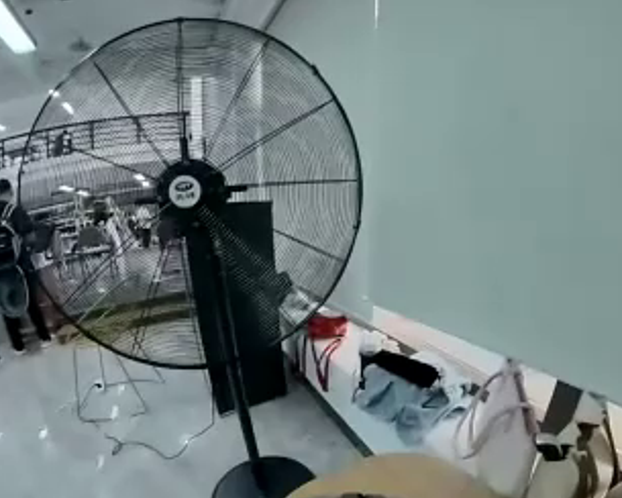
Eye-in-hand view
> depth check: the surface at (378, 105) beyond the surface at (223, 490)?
Yes
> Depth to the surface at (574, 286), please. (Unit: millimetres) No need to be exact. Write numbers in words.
Five hundred thirty-six millimetres
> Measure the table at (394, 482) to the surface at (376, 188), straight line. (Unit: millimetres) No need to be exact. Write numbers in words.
One thousand eleven millimetres
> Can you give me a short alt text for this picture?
Large black pedestal fan beside a ledge of bags and clothes
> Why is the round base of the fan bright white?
The fan's round base is actually black, not white.
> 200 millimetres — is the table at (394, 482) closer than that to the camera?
No
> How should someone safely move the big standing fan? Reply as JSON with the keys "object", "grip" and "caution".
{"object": "standing fan", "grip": "hold the pole firmly and keep it upright", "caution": "switch it off and unplug it first, and keep fingers out of the wire cage"}
